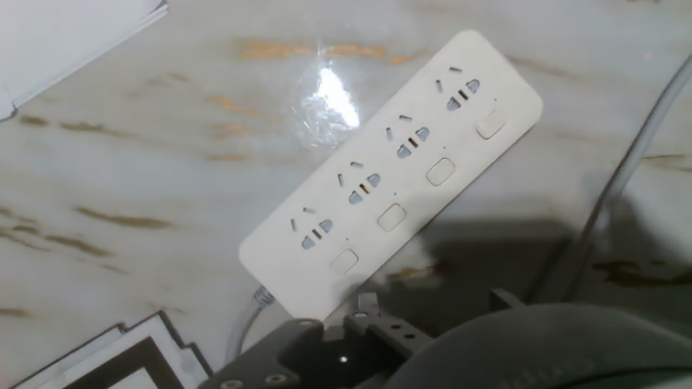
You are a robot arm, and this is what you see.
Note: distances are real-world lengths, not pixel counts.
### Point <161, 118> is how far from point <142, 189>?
The straight-line distance between point <142, 189> and point <161, 118> is 5.2 cm.

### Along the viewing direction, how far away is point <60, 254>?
Point <60, 254> sits 34.8 cm from the camera.

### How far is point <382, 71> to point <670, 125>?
From point <382, 71> to point <670, 125> it is 19.6 cm.

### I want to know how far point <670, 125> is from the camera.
Along the camera's viewing axis, point <670, 125> is 32.7 cm out.

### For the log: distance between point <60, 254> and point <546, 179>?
The actual distance between point <60, 254> and point <546, 179> is close to 34.3 cm.

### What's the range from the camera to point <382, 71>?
Judging by eye, point <382, 71> is 33.3 cm from the camera.

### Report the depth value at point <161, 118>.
The picture puts point <161, 118> at a depth of 34.0 cm.

